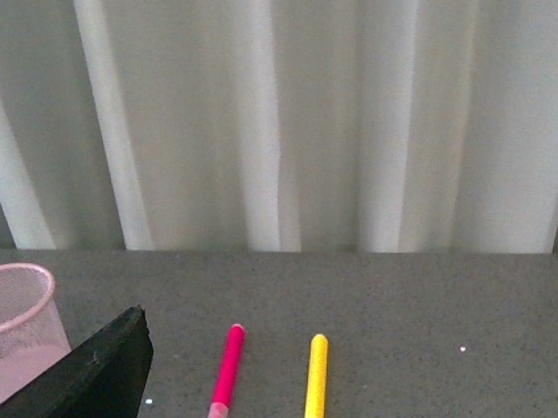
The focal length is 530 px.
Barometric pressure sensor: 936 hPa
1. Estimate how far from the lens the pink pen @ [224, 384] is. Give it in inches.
approximately 18.1 inches
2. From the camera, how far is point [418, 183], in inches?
approximately 24.0 inches
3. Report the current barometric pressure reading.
The barometric pressure reading is 936 hPa.
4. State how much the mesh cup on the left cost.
Can't tell from the photo
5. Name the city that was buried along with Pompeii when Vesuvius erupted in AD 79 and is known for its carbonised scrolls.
The city was Herculaneum.
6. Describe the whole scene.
A dark grey speckled surface holds a pink pen-like object and a yellow one, with a pink mesh cup partly in view at the left edge. A black gripper part reaches in from the lower left. Pale curtains hang across the background.
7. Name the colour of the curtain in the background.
Off-white or light grey
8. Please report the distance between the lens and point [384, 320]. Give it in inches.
approximately 21.0 inches
